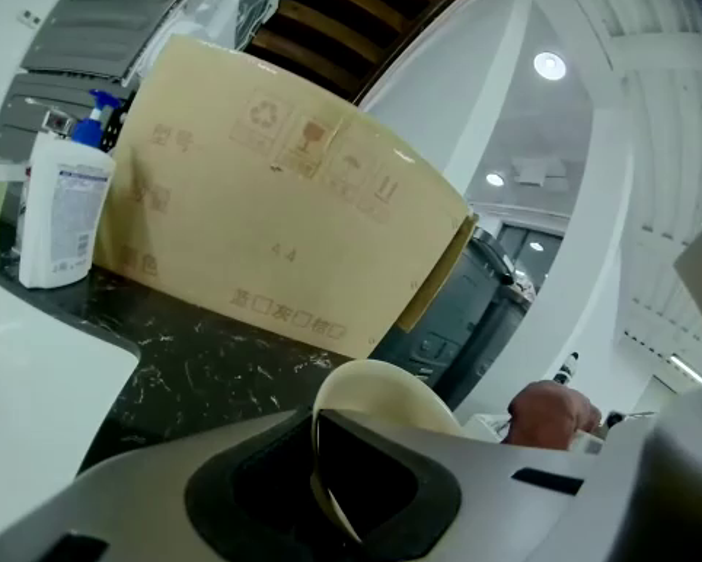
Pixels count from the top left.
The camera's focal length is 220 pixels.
Depth-wise, how much farther is the point at (246,230) than the point at (210,351)? Use metres. Round it. Digits only. 0.07
What's the z-distance of the point at (163,366) from the camera? Use metres. Round it. Digits only. 0.14
What's the z-distance of the point at (303,323) from the camera? Use metres. Round it. Digits only. 0.35
